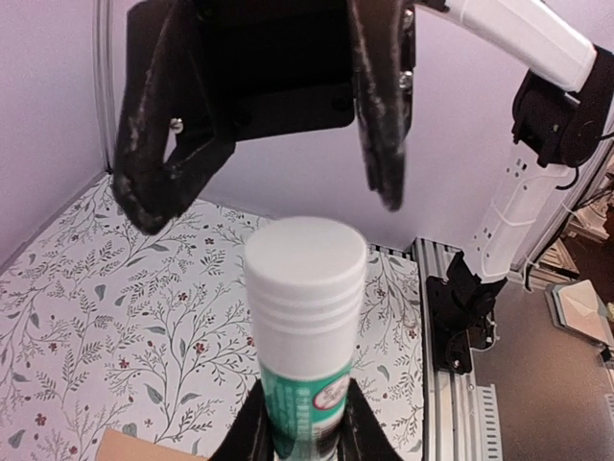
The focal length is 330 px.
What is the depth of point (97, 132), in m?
0.623
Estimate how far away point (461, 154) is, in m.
0.562
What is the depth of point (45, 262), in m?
0.435
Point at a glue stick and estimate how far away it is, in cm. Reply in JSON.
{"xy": [305, 263], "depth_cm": 4.8}
